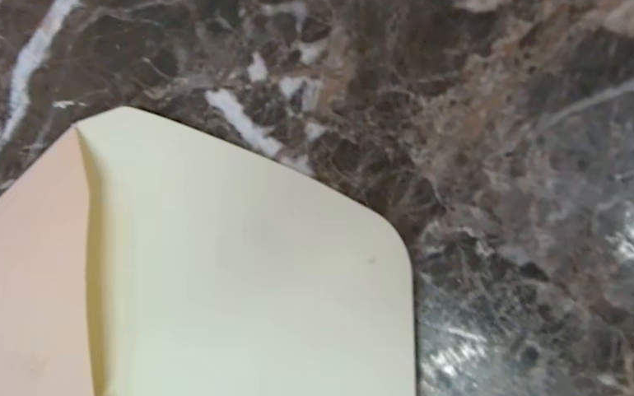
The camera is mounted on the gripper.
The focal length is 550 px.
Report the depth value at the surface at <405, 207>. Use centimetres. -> Around 15.0 cm.
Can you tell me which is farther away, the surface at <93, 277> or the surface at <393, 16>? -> Probably the surface at <93, 277>.
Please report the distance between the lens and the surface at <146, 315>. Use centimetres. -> Around 17.8 cm.
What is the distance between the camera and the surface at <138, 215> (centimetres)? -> 16.8 cm or so.
